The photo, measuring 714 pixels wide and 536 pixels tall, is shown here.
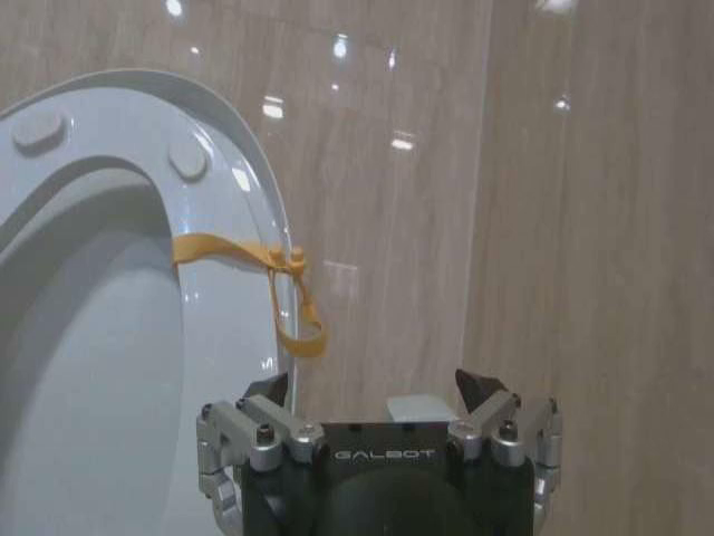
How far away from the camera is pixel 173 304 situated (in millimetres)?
367

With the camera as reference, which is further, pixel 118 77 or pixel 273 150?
pixel 273 150

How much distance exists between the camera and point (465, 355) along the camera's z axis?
0.654 m

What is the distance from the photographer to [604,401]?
0.381 m

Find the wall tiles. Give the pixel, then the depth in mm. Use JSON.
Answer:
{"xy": [368, 169], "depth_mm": 674}

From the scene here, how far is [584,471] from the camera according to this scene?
395 millimetres

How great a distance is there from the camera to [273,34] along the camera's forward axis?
680 mm

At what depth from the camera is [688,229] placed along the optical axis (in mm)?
314

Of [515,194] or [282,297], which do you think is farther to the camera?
[515,194]

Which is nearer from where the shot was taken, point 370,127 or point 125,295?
point 125,295

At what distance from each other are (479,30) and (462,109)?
5.55 inches

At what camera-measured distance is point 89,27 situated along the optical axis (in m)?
0.632

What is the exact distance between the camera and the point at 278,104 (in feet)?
2.189

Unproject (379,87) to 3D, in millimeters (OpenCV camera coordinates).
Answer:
(37, -270, 696)

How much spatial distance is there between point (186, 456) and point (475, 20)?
77.7 cm

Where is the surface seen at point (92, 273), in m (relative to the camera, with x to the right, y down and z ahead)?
(-0.271, 0.000, 0.358)

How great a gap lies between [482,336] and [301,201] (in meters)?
0.379

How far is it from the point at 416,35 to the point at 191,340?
63.8 centimetres
